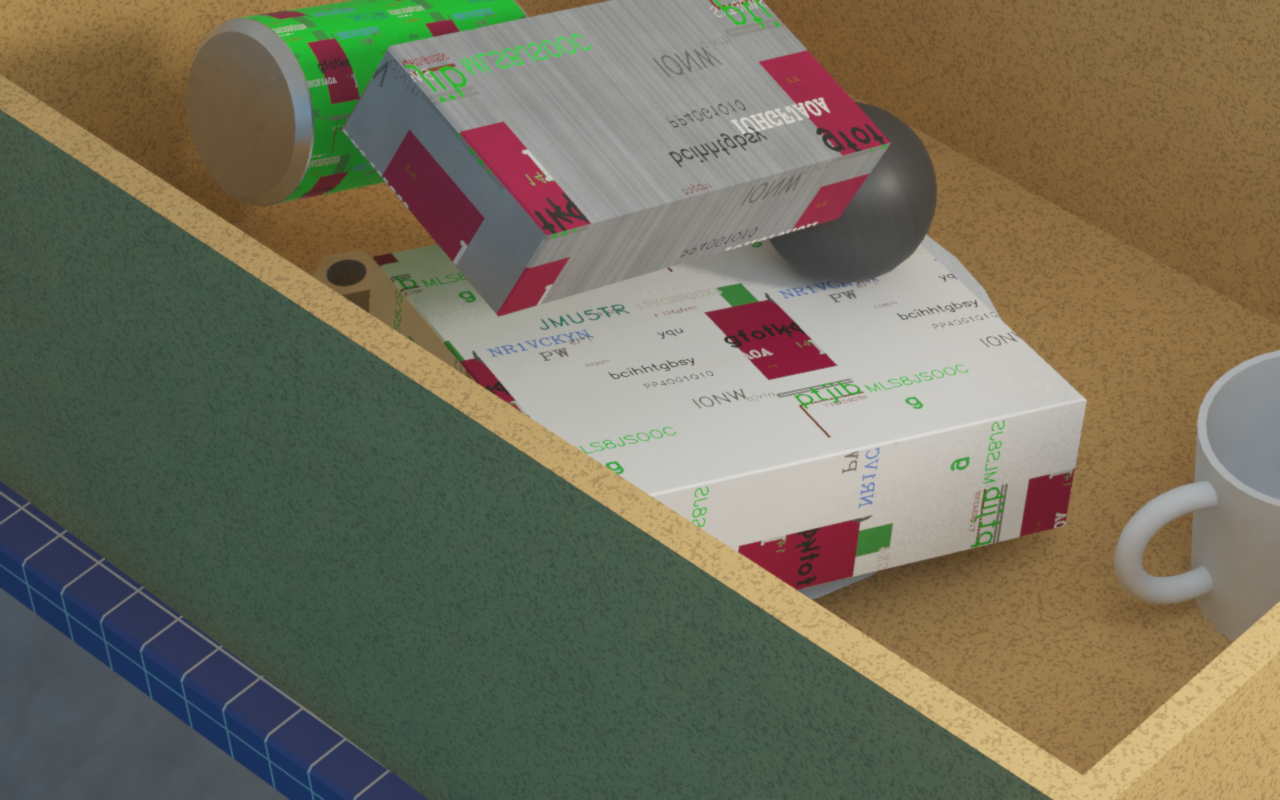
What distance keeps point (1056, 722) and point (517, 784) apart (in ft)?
0.656

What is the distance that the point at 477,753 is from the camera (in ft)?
4.153

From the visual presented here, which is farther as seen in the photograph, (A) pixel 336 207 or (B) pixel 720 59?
(A) pixel 336 207

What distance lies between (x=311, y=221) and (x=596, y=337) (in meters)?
0.253

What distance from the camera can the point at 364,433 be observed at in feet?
3.925

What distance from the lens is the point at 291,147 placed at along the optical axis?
4.190ft

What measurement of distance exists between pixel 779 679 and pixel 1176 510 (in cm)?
26.4

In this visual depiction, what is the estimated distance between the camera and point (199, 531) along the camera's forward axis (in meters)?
1.336

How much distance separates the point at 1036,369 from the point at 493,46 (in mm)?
241

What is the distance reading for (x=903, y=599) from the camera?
4.487 feet

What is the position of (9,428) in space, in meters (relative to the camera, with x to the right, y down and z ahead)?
(-0.240, 0.011, 1.415)

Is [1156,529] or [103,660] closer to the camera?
[1156,529]

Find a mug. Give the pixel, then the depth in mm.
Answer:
[1222,507], 1304 mm

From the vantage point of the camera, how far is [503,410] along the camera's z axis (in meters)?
1.138

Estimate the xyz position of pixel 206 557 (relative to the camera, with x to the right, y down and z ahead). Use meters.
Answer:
(-0.157, 0.057, 1.344)

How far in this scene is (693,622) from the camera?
110.5 cm

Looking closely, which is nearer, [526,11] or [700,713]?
[700,713]

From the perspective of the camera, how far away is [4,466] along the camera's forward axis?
1.440 m
